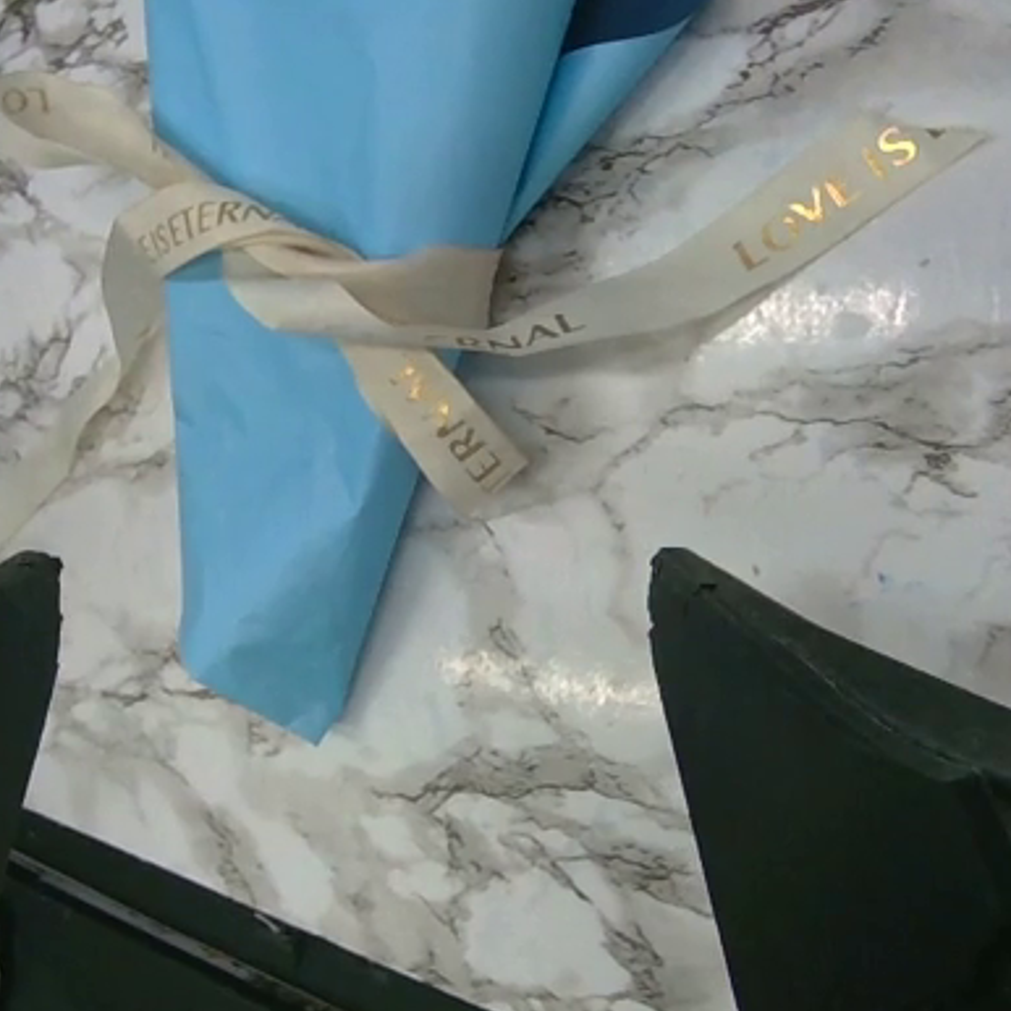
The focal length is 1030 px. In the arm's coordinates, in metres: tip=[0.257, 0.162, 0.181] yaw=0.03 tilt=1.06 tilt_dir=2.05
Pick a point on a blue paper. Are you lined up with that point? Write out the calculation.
Blue paper: pixel (381, 58)
Spot straight below the gripper: (742, 522)
Gap right in the picture ≈ -0.073 m
Gap up in the picture ≈ 0.127 m
Picture right, in the arm's axes = (cos(yaw), sin(yaw)) = (cos(0.03), sin(0.03)) = (1.000, 0.030)
Picture up, in the arm's axes = (-sin(yaw), cos(yaw)) = (-0.030, 1.000)
Move = gap right × picture right + gap up × picture up = -0.073 × (1.000, 0.030) + 0.127 × (-0.030, 1.000) = (-0.077, 0.125) m
Target = tip + move = (0.257, 0.162) + (-0.077, 0.125) = (0.180, 0.287) m
Distance to move = √((-0.077)² + 0.125²) = 0.147 m
Lined up (within 0.02 m)? 0.147 ≥ 0.02, so no
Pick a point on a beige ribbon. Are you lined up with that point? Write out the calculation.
Beige ribbon: pixel (399, 312)
Spot straight below the gripper: (742, 522)
Gap right in the picture ≈ -0.076 m
Gap up in the picture ≈ 0.059 m
Picture right, in the arm's axes = (cos(yaw), sin(yaw)) = (cos(0.03), sin(0.03)) = (1.000, 0.030)
Picture up, in the arm's axes = (-sin(yaw), cos(yaw)) = (-0.030, 1.000)
Move = gap right × picture right + gap up × picture up = -0.076 × (1.000, 0.030) + 0.059 × (-0.030, 1.000) = (-0.078, 0.057) m
Target = tip + move = (0.257, 0.162) + (-0.078, 0.057) = (0.179, 0.219) m
Distance to move = √((-0.078)² + 0.057²) = 0.097 m
Lined up (within 0.02 m)? 0.097 ≥ 0.02, so no
